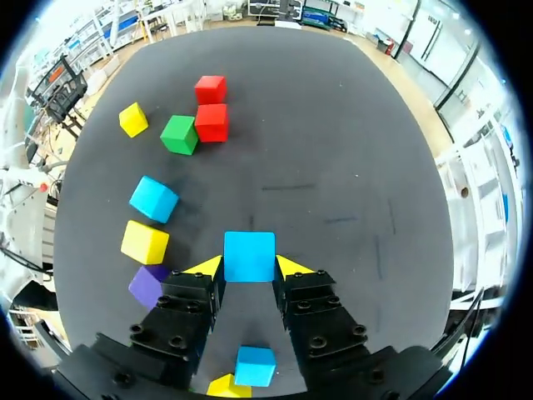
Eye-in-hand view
How wide do my fingers need to spread to hold the blue cube seen at 248,250? about 29 millimeters
hey which is further back, the blue cube seen at 248,250 or the red cube seen at 211,122 the red cube
Given the yellow cube seen at 145,242 and the green cube seen at 178,137, return the one closer to the camera. the yellow cube
